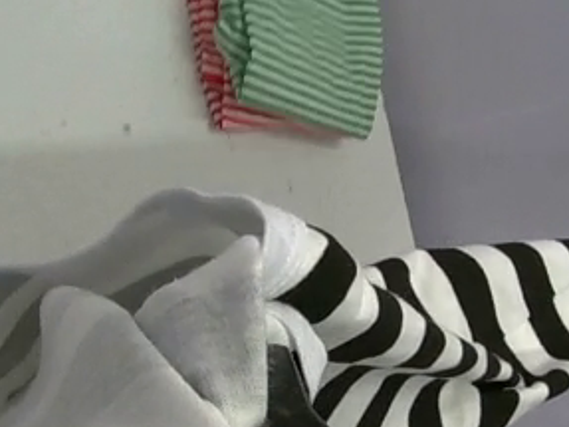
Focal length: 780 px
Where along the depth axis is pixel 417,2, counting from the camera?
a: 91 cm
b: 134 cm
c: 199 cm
a

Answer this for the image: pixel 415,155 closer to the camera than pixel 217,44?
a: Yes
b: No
b

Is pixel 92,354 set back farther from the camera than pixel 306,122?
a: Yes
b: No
b

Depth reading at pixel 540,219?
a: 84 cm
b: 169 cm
a

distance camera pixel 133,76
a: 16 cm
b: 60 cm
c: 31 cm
b

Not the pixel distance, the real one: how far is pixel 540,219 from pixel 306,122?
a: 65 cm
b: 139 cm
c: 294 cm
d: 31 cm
d

